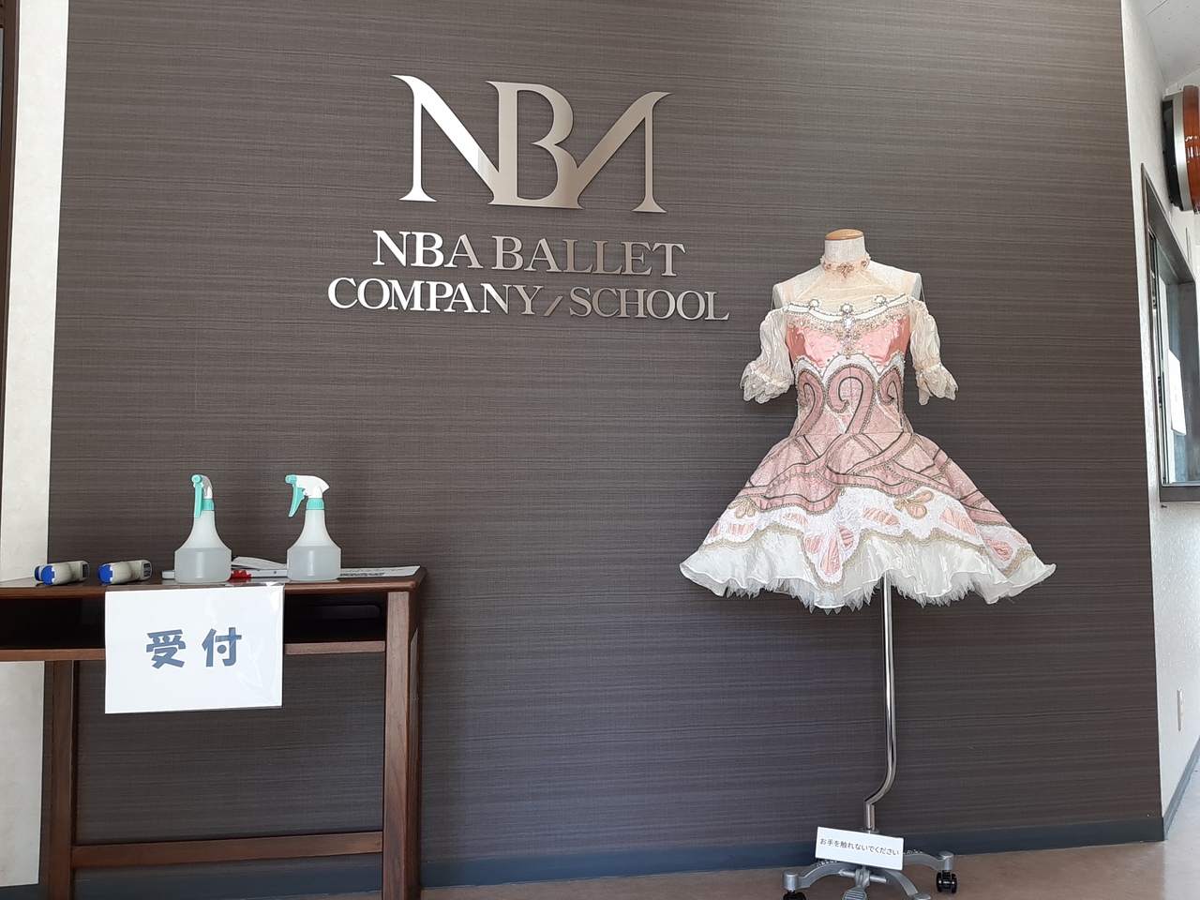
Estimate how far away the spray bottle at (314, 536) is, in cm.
171.8
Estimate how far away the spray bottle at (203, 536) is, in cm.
167.3
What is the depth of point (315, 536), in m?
1.67
